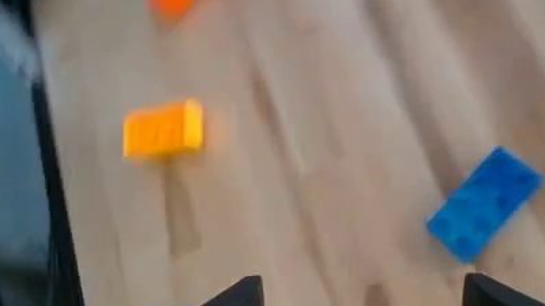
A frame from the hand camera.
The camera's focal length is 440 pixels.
[request] If x-coordinates increased from the right edge toward the left edge, would the blue block at (x=503, y=182) have a lower x-coordinate than the orange-yellow block at (x=161, y=128)?
(A) yes (B) no
[reply] (A)
[request] To stack the blue block at (x=503, y=182) on top of the orange-yellow block at (x=161, y=128), which way across the picture must the blue block at (x=503, y=182) be moved, left or right?
(A) right (B) left
[reply] (B)
